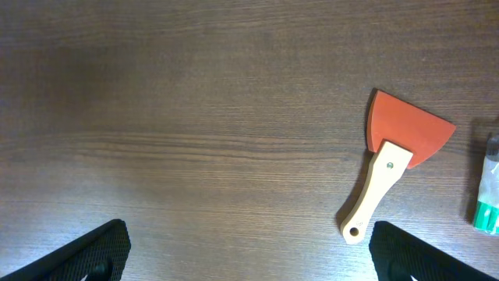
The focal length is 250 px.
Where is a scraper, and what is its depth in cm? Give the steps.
Position in the image: (408, 133)
Opposite edges: (354, 243), (417, 108)
Apparent span = √((417 − 354)² + (243 − 108)²) = 149 px
True span ≈ 17.8 cm
Depth = focal length × true span ÷ apparent span = 250 × 17.8 ÷ 149 = 29.9 cm
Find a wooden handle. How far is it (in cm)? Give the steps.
Position in the image: (391, 160)
Opposite edges: (345, 239), (398, 147)
Apparent span = √((398 − 345)² + (239 − 147)²) = 106 px
True span ≈ 12.6 cm
Depth = focal length × true span ÷ apparent span = 250 × 12.6 ÷ 106 = 29.7 cm
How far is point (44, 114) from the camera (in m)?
0.381
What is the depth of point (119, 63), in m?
0.364
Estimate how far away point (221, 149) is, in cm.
34.1
